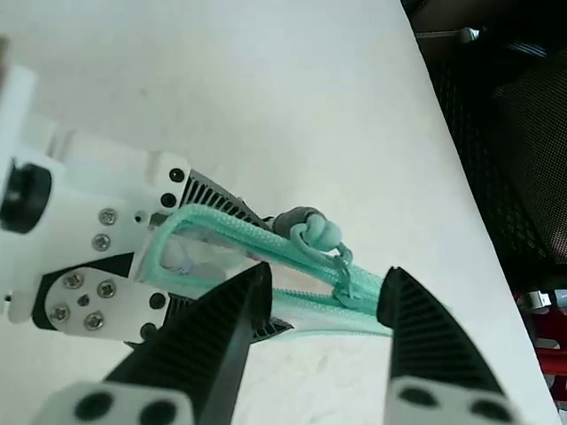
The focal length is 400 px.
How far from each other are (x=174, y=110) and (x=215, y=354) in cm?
28.0

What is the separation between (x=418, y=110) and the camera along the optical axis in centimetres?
44.4

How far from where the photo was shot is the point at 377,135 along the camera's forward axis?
0.417m

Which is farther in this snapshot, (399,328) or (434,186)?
(434,186)

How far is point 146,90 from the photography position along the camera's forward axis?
1.062 ft

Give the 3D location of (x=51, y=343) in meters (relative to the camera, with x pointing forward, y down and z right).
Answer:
(0.275, 0.090, -0.166)

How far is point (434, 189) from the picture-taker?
1.442 ft

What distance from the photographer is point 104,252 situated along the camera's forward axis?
0.425 ft

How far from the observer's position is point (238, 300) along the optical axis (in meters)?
0.109

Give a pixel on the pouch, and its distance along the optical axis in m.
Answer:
[267, 243], 0.153 m

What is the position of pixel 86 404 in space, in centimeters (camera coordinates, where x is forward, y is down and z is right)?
(7.1, 3.4, -3.7)

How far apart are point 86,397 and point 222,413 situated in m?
0.031

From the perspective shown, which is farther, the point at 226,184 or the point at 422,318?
the point at 226,184

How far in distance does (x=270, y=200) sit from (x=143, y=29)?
175 mm

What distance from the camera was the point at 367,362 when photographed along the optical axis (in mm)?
375

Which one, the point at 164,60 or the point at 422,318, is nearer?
the point at 422,318

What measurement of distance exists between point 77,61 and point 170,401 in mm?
310

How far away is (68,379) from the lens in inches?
10.87

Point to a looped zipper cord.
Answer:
(319, 237)
